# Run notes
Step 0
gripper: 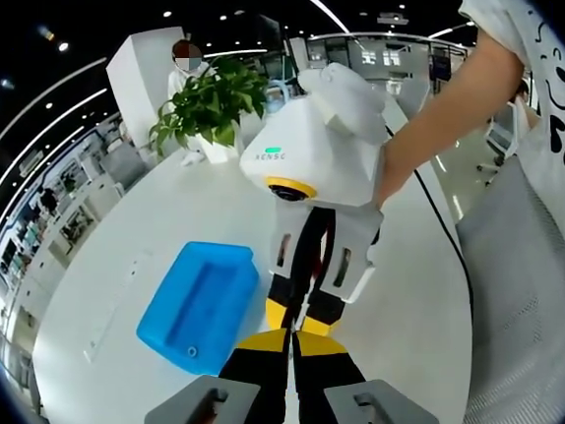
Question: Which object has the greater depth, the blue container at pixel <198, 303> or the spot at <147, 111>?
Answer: The spot at <147, 111>

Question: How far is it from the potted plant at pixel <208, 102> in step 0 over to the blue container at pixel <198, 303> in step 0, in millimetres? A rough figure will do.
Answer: ~496 mm

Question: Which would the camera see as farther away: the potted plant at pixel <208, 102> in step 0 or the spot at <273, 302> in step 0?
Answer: The potted plant at pixel <208, 102> in step 0

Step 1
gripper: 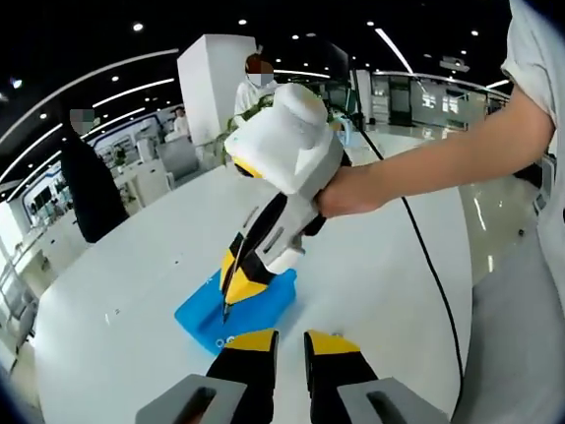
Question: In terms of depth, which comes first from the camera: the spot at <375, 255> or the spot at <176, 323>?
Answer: The spot at <176, 323>

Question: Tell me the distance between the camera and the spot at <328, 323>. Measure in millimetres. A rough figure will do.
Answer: ~268 mm

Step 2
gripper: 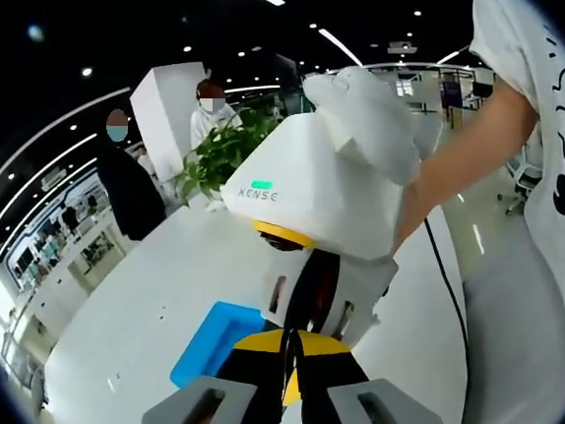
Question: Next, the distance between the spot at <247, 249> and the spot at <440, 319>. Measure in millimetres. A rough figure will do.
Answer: ~453 mm

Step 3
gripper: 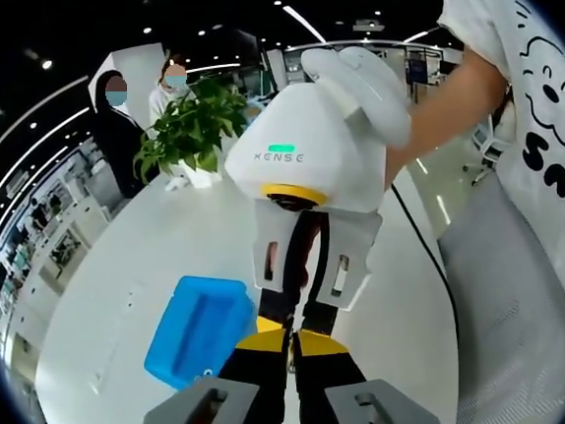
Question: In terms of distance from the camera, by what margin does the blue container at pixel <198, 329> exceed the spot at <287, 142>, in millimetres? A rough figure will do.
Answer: ~185 mm

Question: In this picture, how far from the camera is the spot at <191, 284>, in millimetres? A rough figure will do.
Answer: ~305 mm

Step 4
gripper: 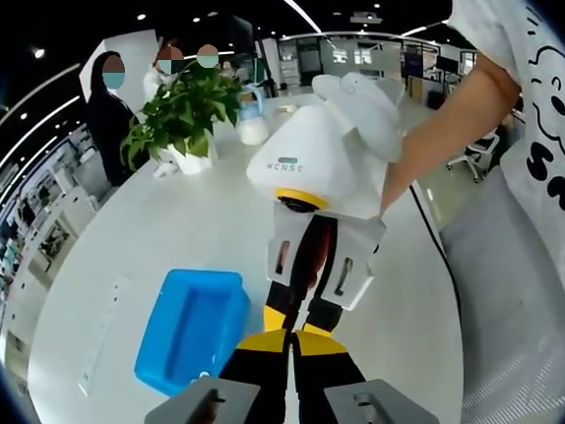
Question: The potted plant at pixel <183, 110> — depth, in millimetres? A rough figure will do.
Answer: ~448 mm

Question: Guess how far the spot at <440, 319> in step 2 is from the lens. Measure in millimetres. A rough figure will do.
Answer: ~218 mm

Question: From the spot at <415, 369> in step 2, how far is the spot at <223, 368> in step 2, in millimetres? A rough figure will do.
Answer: ~276 mm

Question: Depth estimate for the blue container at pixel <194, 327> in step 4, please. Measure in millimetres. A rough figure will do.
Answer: ~247 mm

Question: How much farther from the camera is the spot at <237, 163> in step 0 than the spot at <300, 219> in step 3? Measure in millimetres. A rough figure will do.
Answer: 453 mm

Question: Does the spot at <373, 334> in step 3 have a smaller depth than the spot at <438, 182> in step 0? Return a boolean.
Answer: True

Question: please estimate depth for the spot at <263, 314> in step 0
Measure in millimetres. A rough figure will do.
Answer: ~248 mm

